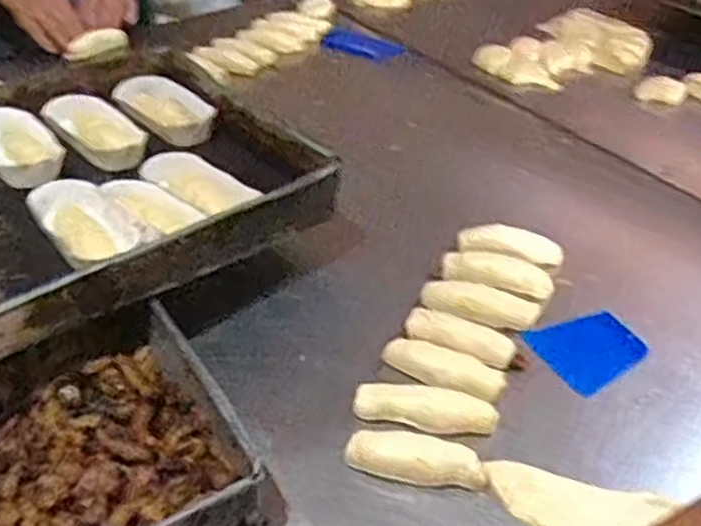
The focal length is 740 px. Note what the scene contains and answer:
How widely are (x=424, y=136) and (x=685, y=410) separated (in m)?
0.474

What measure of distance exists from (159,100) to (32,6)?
1.638 feet

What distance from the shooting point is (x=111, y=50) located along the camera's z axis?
1.161 m

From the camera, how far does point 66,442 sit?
0.560 m

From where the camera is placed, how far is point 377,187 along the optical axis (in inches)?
38.40

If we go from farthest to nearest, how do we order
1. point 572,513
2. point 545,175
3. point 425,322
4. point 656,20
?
point 656,20 > point 545,175 > point 425,322 > point 572,513

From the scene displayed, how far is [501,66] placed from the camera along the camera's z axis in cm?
113.0

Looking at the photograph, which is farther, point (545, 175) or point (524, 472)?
point (545, 175)

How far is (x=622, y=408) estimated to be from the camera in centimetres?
61.1

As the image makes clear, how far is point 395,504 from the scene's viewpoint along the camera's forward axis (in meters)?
0.544

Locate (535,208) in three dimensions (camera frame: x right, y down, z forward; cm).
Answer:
(23.8, -7.0, 96.2)

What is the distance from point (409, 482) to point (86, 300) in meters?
0.288

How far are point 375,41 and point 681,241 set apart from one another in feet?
1.902

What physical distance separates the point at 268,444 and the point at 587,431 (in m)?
0.252

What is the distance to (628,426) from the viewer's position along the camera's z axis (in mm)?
597

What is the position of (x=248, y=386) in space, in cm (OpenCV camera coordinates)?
(-8.6, 10.4, 62.5)

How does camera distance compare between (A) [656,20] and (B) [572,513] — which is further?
(A) [656,20]

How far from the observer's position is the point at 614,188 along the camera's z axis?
3.003 feet

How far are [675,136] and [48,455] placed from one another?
44.90 inches

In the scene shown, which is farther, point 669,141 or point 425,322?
point 669,141

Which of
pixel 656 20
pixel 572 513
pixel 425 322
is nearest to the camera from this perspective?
pixel 572 513

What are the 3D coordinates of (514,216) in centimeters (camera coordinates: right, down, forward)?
(21.4, -6.1, 97.4)

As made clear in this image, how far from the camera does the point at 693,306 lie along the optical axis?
0.719m
